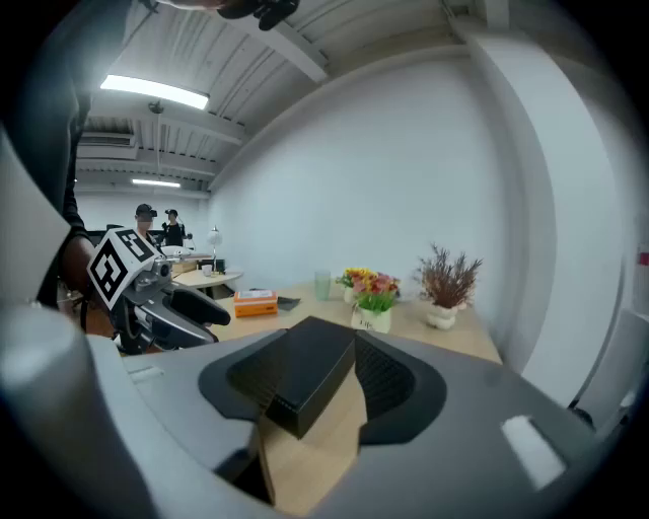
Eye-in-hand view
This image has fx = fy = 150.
Question: what depth is the spot at (422,306) at
Answer: 62.9cm

Question: how far is it the spot at (366,283) to the box at (303,371)
Answer: 30.0cm

Question: Which is the more distant of the spot at (249,254) and the box at (303,371)?
Answer: the spot at (249,254)

Question: Between the spot at (351,211) and the spot at (249,254), what's the distance?
Answer: 162.1cm

Question: Is distance camera to the spot at (351,211) smaller than 300cm? Return a boolean.
Answer: true

Question: whats closer to the camera the spot at (304,143) or the spot at (366,283)
Answer: the spot at (366,283)

